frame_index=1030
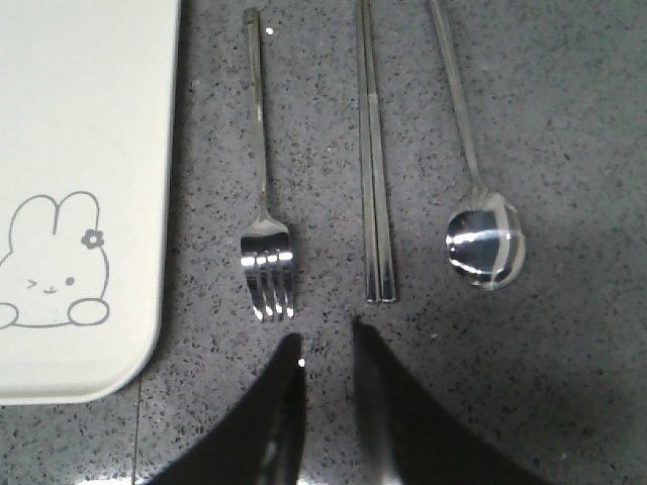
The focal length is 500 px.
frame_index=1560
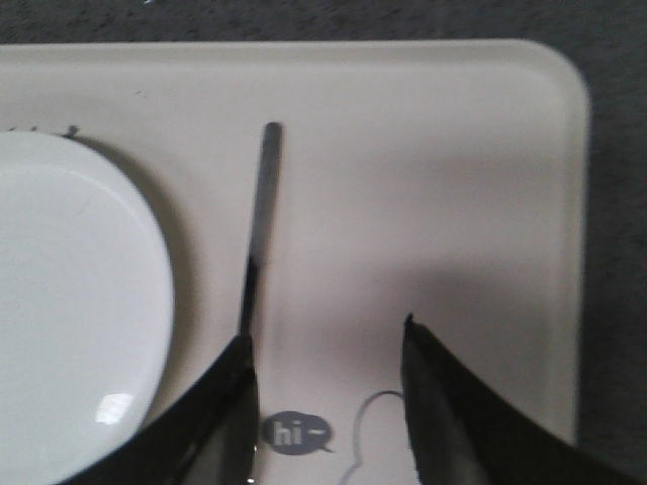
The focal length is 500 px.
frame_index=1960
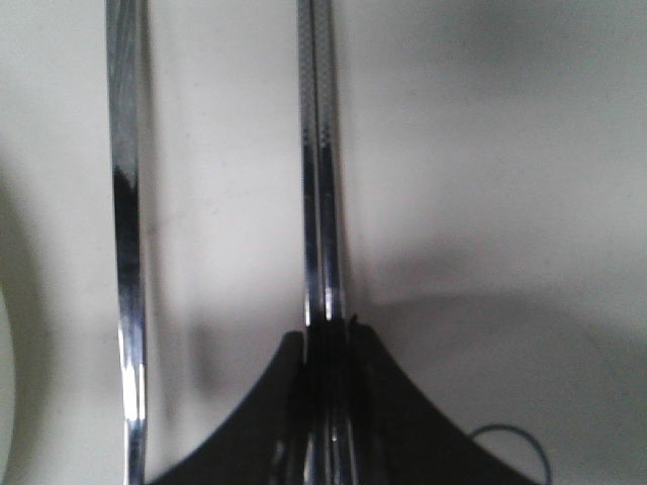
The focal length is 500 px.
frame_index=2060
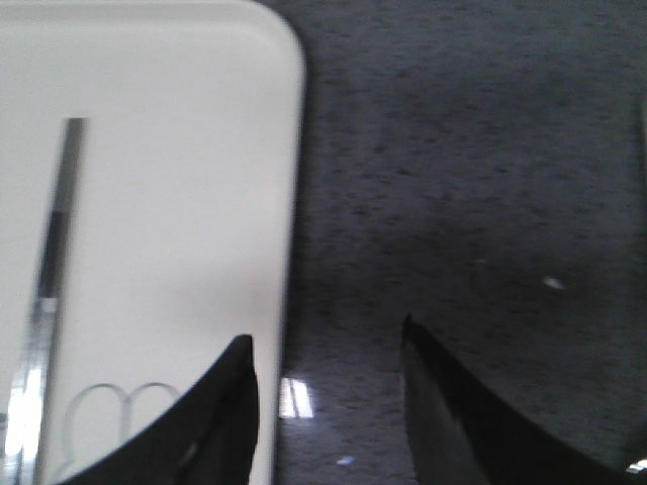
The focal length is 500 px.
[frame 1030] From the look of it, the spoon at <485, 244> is 23 centimeters from the camera.
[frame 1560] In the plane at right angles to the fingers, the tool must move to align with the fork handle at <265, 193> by 3 centimeters to the left and 0 centimeters up.
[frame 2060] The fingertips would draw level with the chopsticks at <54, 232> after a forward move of 10 centimeters.
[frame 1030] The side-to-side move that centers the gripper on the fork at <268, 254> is 3 centimeters to the left.
